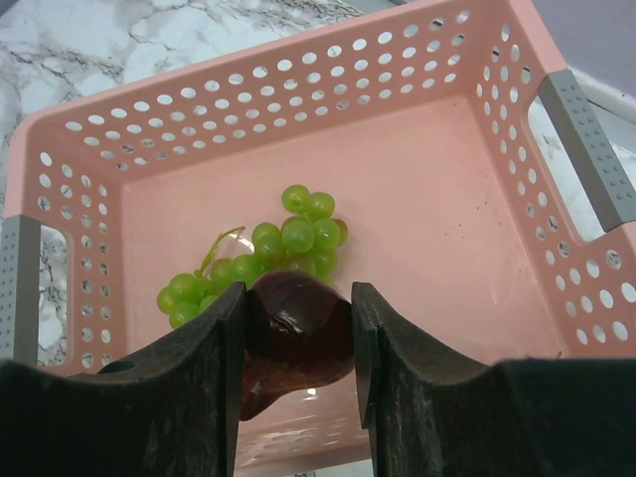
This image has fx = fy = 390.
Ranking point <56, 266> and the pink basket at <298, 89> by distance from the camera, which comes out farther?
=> point <56, 266>
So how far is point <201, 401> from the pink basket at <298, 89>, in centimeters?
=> 20.8 cm
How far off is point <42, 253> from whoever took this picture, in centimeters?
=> 29.4 cm
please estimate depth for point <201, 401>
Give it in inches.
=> 3.3 in
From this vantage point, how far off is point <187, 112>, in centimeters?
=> 24.5 cm
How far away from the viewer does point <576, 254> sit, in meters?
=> 0.194 m
